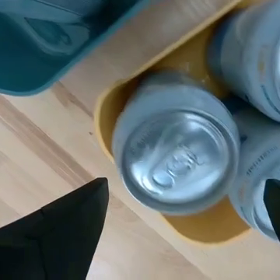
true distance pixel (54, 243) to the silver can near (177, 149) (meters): 0.07
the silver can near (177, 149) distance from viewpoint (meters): 0.11
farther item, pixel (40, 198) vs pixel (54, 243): pixel (40, 198)
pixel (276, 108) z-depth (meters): 0.11
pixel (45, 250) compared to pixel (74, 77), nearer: pixel (45, 250)
